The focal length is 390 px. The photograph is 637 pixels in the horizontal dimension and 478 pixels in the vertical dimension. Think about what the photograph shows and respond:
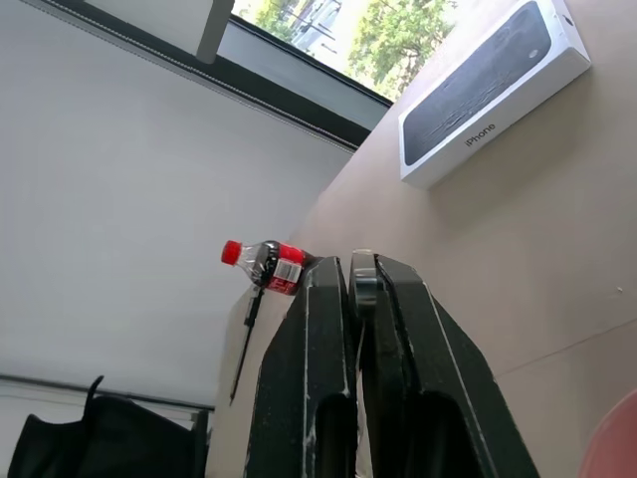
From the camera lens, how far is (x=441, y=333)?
2.59 inches

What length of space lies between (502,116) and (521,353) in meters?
0.181

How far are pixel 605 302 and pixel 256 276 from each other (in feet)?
1.141

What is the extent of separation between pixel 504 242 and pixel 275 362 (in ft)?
0.893

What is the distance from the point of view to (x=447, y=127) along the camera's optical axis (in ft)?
1.144

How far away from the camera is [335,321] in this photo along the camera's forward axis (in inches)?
2.70

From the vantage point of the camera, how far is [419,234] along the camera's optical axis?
385 mm

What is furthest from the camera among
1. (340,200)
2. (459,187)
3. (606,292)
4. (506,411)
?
(340,200)

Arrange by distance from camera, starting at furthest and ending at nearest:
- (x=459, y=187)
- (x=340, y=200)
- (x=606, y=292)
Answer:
(x=340, y=200) > (x=459, y=187) > (x=606, y=292)

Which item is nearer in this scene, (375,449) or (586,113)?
(375,449)

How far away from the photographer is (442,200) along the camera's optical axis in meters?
0.369

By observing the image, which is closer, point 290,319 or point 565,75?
point 290,319

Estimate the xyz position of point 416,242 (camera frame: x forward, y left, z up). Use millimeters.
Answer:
(384, -100, -3)

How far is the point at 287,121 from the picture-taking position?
805 millimetres

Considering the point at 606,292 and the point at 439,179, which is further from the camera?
the point at 439,179

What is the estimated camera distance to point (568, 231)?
0.819 ft

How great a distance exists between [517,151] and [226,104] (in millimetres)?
632

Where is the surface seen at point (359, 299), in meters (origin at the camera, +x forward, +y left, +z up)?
(0.071, -0.008, -0.011)

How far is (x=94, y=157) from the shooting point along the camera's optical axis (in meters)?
0.848

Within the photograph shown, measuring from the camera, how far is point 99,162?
853mm

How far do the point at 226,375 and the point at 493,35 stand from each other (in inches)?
28.86

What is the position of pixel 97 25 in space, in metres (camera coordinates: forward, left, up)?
(0.694, 0.392, 0.386)

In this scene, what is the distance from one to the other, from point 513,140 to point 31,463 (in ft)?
3.992
